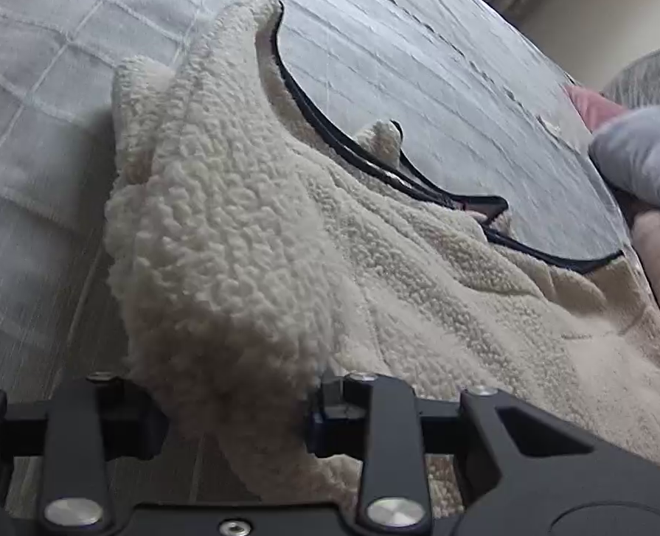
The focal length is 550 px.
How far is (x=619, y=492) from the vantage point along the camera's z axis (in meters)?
0.066

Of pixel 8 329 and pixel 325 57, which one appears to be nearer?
pixel 8 329

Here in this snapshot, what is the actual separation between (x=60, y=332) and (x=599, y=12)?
2.528 m

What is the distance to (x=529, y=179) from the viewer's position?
0.748m

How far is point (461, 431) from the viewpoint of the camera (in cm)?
9.7

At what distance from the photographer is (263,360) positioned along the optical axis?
110mm

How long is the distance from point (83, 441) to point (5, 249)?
17.7cm

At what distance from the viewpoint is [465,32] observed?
1.028 meters

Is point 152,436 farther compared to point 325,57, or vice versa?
point 325,57

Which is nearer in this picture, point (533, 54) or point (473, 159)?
point (473, 159)

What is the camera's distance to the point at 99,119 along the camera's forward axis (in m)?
0.290

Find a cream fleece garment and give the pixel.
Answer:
(244, 243)

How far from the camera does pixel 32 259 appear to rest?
22.1 cm

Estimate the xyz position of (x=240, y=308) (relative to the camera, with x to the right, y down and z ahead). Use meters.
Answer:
(-0.018, 0.008, 0.109)

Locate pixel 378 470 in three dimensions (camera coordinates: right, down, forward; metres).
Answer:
(0.008, 0.029, 0.076)

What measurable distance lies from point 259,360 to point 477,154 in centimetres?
59.7

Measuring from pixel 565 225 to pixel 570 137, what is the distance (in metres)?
0.475

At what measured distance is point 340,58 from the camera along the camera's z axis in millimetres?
550
